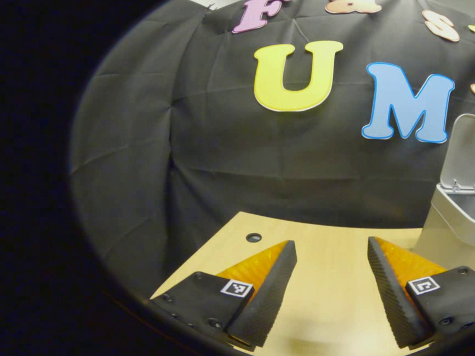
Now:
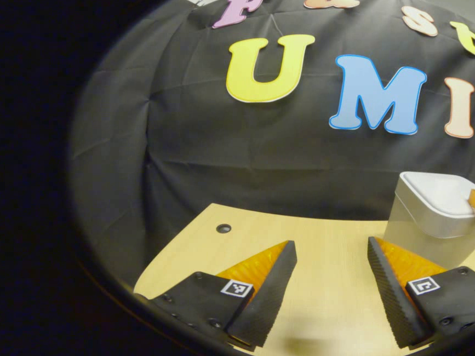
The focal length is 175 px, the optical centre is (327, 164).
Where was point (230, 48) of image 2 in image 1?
[255, 54]
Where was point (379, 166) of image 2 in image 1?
[410, 175]
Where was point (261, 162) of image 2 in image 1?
[292, 171]
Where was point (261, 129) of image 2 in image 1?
[292, 138]
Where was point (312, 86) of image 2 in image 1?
[343, 95]
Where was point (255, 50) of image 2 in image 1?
[282, 56]
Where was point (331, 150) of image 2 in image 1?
[364, 160]
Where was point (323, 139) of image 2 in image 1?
[355, 149]
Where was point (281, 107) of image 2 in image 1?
[313, 115]
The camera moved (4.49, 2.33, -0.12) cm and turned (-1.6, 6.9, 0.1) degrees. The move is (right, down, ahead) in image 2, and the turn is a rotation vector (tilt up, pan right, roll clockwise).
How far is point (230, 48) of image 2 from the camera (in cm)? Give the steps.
In image 1: (255, 54)
Lens distortion: too large to triangulate
Depth ≈ 50.1 cm
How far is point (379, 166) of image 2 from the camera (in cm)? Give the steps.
In image 1: (410, 175)
Lens distortion: too large to triangulate
Depth ≈ 68.8 cm
